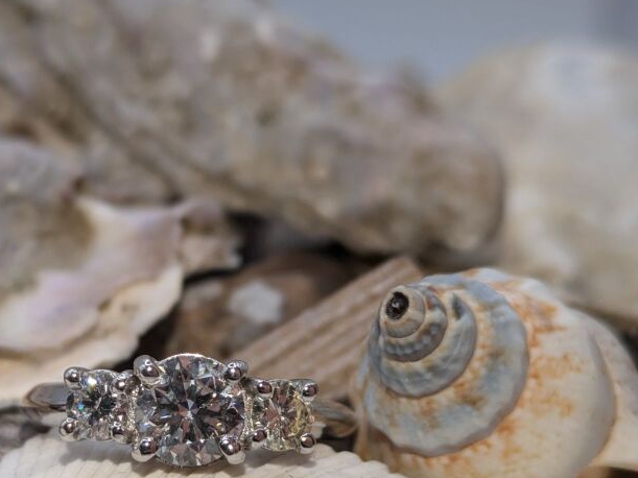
Q1. what is distance of the seashell seen at [515, 407] to the camera
A1. around 77 mm

Q2. What's the depth of the diamond ring in this frame?
A2. around 77 mm

